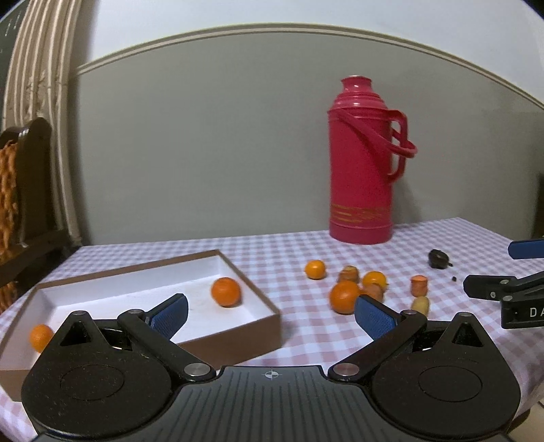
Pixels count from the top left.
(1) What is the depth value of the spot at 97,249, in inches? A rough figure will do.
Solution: about 22in
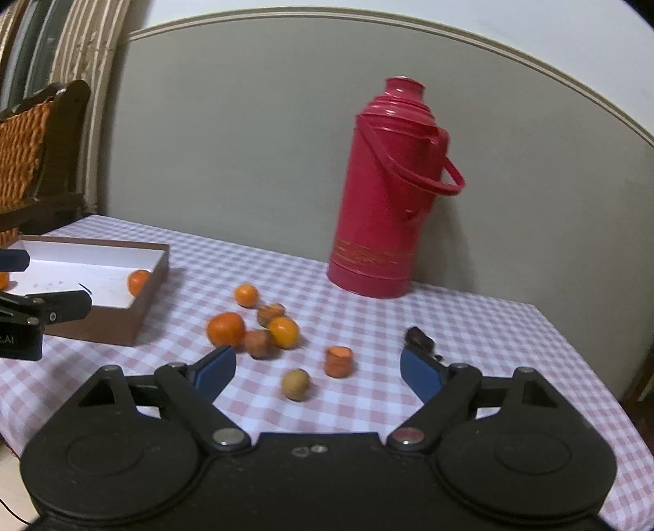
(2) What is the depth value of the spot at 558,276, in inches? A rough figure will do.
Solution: about 22in
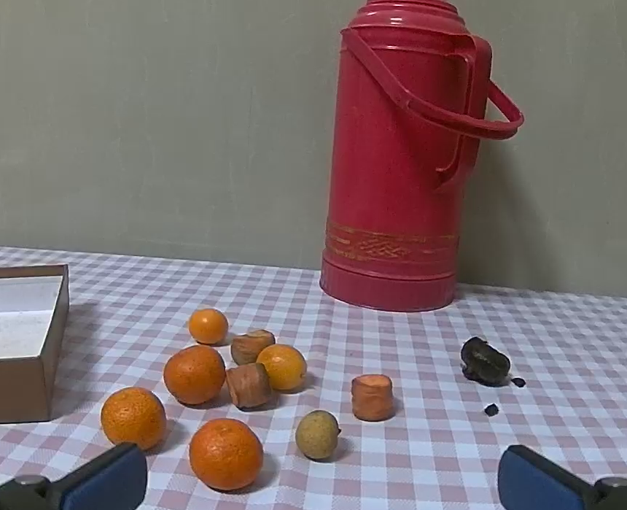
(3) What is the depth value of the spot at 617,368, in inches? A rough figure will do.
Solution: about 18in
